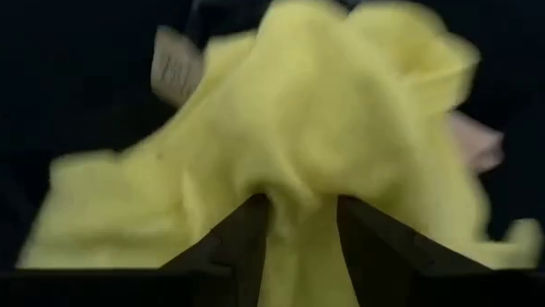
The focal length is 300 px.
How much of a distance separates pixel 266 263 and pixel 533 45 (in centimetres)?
21.7

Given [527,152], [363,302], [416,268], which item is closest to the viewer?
[416,268]

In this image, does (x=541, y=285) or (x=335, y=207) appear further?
(x=335, y=207)

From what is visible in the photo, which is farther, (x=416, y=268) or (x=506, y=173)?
(x=506, y=173)

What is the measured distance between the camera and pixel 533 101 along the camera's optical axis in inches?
7.57

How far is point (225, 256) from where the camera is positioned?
2.45 inches

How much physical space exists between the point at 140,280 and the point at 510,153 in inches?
8.90

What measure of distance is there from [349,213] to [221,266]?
47mm

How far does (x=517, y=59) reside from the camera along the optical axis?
192 mm

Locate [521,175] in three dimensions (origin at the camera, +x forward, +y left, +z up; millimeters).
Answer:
(174, -150, -13)

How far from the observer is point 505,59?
0.195 m

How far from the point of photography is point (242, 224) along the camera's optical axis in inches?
3.07

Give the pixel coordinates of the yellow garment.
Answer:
[301,186]

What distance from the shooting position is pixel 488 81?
0.666ft

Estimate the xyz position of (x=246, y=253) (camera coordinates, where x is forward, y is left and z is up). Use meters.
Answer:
(0.068, 0.006, -0.023)

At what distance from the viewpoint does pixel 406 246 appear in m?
0.066

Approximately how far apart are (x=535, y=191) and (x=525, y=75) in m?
0.080

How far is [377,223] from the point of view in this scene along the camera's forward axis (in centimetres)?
7.9
